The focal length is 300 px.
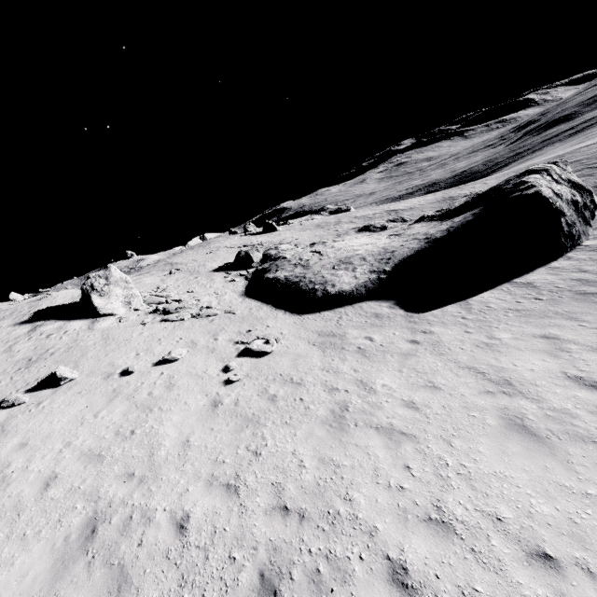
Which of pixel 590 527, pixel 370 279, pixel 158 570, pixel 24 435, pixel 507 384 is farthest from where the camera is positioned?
pixel 370 279

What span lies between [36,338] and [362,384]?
58.9ft

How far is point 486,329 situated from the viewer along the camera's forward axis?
11.5 meters

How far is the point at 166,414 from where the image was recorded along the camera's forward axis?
9617 millimetres

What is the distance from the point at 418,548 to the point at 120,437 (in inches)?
323

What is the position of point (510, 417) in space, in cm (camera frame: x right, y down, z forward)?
(489, 274, 688)

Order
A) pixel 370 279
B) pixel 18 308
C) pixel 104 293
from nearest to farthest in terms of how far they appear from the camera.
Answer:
1. pixel 370 279
2. pixel 104 293
3. pixel 18 308

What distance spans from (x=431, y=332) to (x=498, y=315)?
306 cm

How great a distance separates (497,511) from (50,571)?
8015mm

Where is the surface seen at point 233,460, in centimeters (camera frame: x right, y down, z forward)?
(-159, 397, 733)

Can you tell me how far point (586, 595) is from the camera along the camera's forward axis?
3.75 m

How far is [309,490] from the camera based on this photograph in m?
6.13

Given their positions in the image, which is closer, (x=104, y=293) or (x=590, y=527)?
(x=590, y=527)

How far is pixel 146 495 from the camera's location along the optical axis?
6.77 m

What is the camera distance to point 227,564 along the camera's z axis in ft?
16.6

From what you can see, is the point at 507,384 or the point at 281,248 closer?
the point at 507,384

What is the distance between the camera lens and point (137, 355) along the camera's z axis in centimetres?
1402

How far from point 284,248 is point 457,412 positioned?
27.7 meters

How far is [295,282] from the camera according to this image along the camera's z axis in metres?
20.8

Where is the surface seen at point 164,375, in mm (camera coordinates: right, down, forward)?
(-5395, 3102, 12031)

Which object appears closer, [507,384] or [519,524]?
[519,524]

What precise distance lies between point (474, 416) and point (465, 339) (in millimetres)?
4613

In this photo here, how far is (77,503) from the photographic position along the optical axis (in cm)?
682
